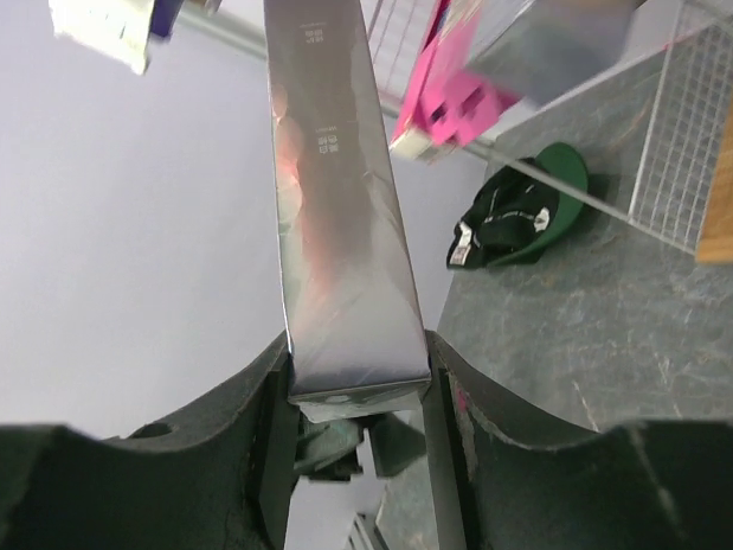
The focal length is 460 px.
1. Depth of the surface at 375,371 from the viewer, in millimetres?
Close to 116 mm.
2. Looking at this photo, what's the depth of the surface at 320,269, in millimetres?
Estimated at 127 mm.
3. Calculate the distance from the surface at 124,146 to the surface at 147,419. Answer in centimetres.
approx 44.1 cm
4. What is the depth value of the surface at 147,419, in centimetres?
Estimated at 75.3 cm.
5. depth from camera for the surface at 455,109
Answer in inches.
Looks like 8.3 in.
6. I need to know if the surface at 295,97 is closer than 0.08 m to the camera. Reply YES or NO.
NO
